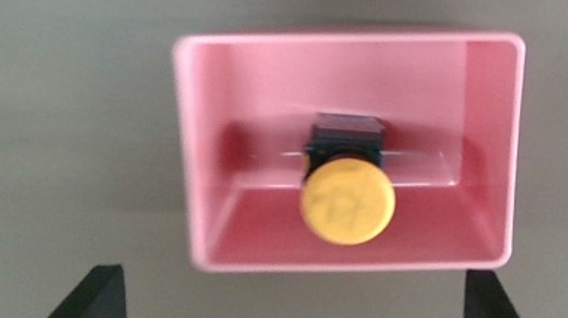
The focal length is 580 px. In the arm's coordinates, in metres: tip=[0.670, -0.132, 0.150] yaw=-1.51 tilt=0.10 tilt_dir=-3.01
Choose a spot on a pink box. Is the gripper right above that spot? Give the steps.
Pink box: at (198, 163)
Spot straight below the gripper: (309, 173)
Error right in the image ≈ -0.050 m
Error up in the image ≈ 0.001 m
Image right, in the arm's axes = (cos(yaw), sin(yaw)) = (cos(-1.51), sin(-1.51)) = (0.061, -0.998)
Image up, in the arm's axes = (-sin(yaw), cos(yaw)) = (0.998, 0.061)
Move = error right · image right + error up · image up = -0.050 · (0.061, -0.998) + 0.001 · (0.998, 0.061) = (-0.002, 0.050) m
Goal = tip + move = (0.670, -0.132) + (-0.002, 0.050) = (0.668, -0.082) m
Distance to move = √((-0.002)² + 0.050²) = 0.050 m
Lined up (within 0.02 m)? 0.050 ≥ 0.02, so no
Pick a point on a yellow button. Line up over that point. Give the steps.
Yellow button: at (346, 200)
Spot straight below the gripper: (309, 173)
Error right in the image ≈ 0.015 m
Error up in the image ≈ -0.009 m
Image right, in the arm's axes = (cos(yaw), sin(yaw)) = (cos(-1.51), sin(-1.51)) = (0.061, -0.998)
Image up, in the arm's axes = (-sin(yaw), cos(yaw)) = (0.998, 0.061)
Move = error right · image right + error up · image up = 0.015 · (0.061, -0.998) + (-0.009) · (0.998, 0.061) = (-0.008, -0.016) m
Goal = tip + move = (0.670, -0.132) + (-0.008, -0.016) = (0.662, -0.148) m
Distance to move = √((-0.008)² + (-0.016)²) = 0.018 m
Lined up before the move (within 0.02 m)? 0.018 < 0.02, so yes
